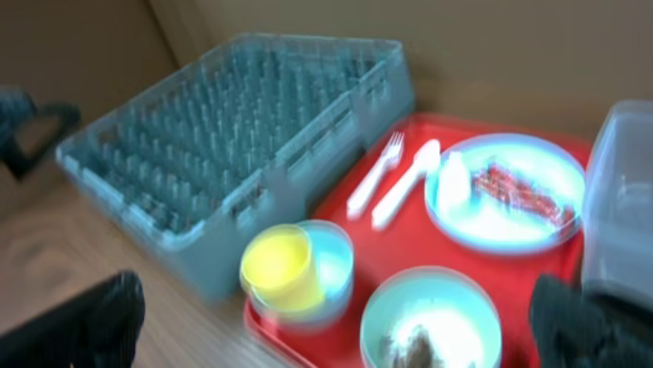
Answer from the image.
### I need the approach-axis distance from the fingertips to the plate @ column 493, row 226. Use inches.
12

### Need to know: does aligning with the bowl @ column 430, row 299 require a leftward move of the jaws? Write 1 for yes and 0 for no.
0

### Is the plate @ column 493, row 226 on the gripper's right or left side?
right

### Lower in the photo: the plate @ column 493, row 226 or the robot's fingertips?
the robot's fingertips

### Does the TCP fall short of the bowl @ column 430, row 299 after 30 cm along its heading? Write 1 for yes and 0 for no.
0

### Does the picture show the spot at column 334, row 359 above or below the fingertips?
below

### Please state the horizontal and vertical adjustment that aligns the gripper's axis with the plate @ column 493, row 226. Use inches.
right 7 and down 8

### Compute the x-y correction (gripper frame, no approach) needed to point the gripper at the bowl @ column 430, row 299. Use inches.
right 4 and down 9

